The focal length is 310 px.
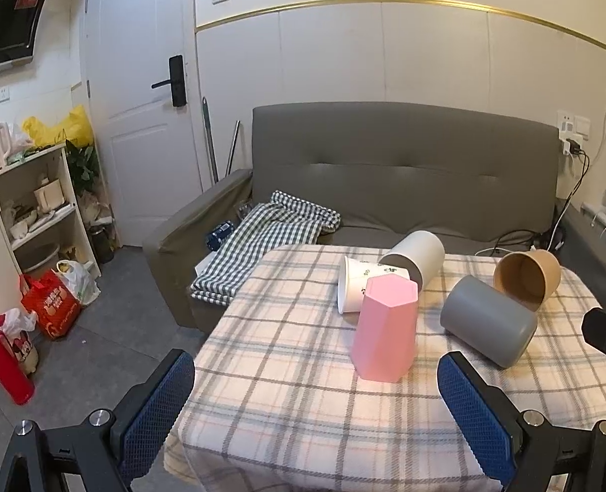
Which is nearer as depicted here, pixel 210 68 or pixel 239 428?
pixel 239 428

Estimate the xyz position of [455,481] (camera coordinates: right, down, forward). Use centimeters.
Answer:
(12.0, 18.5, 16.8)

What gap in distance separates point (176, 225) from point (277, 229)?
0.31 metres

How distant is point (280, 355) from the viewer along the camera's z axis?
0.32 metres

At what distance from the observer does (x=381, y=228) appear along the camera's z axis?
3.485 ft

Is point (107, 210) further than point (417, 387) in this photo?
Yes

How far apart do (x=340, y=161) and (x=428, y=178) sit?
0.31 m

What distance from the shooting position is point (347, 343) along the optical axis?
1.086ft

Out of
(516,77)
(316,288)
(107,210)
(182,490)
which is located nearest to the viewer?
(316,288)

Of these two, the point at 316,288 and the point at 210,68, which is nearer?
the point at 316,288

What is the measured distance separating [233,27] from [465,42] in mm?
907

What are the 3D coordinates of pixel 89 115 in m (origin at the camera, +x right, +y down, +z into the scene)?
(-1.325, -0.834, 1.448)

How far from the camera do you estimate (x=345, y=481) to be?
18.9 centimetres

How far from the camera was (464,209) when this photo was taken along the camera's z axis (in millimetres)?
947

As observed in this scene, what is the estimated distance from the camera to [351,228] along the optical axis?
1.07 m

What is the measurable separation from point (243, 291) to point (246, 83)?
1.03 m

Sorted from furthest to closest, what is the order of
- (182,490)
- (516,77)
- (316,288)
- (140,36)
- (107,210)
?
(107,210), (140,36), (516,77), (182,490), (316,288)

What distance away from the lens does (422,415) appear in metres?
0.24

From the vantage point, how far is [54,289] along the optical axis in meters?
1.07

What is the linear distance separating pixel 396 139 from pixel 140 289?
1333 mm

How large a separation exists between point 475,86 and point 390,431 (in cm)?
112.5

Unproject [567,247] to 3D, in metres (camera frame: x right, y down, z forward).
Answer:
(0.869, -0.013, 0.741)

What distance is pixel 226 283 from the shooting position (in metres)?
0.77
